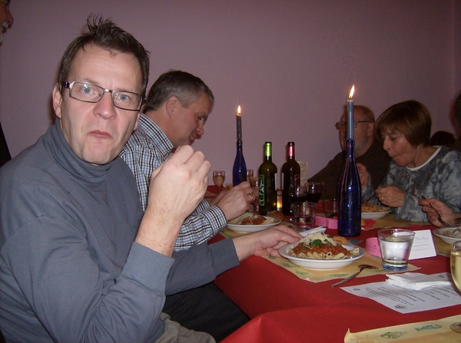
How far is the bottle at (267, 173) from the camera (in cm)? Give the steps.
Opposite edges: (266, 141), (266, 214)
Actual size: about 30.0 cm
Size in the image = 214 - 141 = 73 px
Focal length: about 480 px
Depth = focal length * actual size / size in the image = 480 * 30.0 / 73 = 197.3 cm
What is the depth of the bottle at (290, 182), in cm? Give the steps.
Opposite edges: (291, 141), (290, 215)
Actual size: about 30.7 cm
Size in the image = sqrt((291 - 290)^2 + (215 - 141)^2) = 74 px
Depth = focal length * actual size / size in the image = 480 * 30.7 / 74 = 199.1 cm
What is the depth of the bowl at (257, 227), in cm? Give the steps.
Opposite edges: (228, 228), (280, 220)
Actual size: about 17.7 cm
Size in the image = sqrt((280 - 228)^2 + (228 - 220)^2) = 53 px
Depth = focal length * actual size / size in the image = 480 * 17.7 / 53 = 160.3 cm
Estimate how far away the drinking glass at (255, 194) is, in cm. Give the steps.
Opposite edges: (253, 177), (256, 213)
Actual size: about 15.5 cm
Size in the image = sqrt((256 - 253)^2 + (213 - 177)^2) = 36 px
Depth = focal length * actual size / size in the image = 480 * 15.5 / 36 = 206.7 cm
